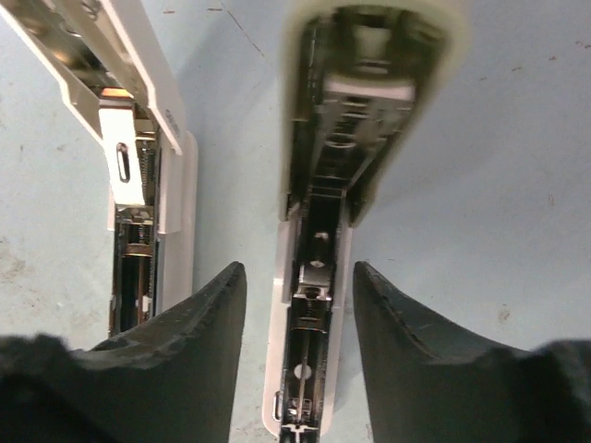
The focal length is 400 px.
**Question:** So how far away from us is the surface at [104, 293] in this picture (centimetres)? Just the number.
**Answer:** 17.3

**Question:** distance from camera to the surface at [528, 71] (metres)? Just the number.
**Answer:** 0.163

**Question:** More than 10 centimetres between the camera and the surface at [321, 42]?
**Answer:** No

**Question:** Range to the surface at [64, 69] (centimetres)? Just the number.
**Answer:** 11.0

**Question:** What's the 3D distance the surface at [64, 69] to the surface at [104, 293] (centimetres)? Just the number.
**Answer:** 9.9

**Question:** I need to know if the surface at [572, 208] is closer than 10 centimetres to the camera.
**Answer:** No

